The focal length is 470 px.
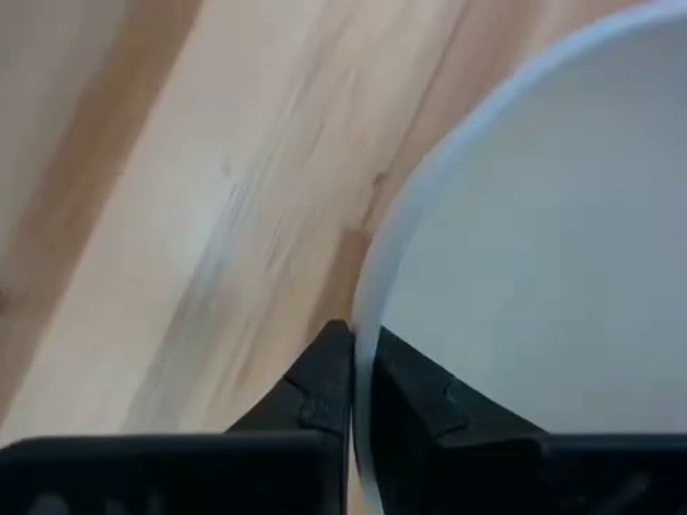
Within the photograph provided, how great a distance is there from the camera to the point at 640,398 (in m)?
0.146

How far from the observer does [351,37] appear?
0.199 metres

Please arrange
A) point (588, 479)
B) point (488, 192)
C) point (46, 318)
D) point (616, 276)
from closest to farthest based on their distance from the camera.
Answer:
point (588, 479) → point (488, 192) → point (616, 276) → point (46, 318)

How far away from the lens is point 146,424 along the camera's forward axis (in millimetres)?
187

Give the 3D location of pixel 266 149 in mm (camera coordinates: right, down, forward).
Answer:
(-33, -46, 194)

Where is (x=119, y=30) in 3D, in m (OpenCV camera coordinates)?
(-0.093, -0.094, 0.186)

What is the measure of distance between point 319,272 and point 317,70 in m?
0.086

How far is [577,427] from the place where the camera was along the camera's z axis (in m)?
0.141

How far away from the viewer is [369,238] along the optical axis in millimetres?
201

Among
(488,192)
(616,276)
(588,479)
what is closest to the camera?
(588,479)

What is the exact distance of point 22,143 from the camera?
0.591 ft

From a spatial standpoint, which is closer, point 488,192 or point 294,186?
point 488,192

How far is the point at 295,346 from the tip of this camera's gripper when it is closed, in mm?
91

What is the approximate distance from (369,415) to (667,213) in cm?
10.1

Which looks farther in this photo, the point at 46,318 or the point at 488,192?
the point at 46,318

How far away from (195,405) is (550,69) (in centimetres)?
17.2

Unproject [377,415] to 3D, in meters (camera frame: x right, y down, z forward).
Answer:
(0.006, 0.029, 0.085)

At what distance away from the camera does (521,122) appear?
0.352 feet

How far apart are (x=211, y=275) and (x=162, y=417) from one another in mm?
63

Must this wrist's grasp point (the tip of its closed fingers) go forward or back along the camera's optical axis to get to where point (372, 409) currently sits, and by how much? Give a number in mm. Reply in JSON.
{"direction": "back", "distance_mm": 22}

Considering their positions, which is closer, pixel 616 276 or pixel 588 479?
pixel 588 479

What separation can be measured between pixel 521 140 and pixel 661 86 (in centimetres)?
3.4

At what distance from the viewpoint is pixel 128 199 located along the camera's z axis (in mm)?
186

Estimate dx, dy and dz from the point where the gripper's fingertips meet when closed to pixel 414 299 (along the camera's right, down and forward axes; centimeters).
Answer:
(1.5, -1.0, 0.5)

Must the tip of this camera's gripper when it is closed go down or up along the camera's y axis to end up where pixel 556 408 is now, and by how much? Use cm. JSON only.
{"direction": "down", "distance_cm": 2.4}

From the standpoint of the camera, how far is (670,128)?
0.118m

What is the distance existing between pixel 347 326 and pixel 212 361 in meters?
0.108
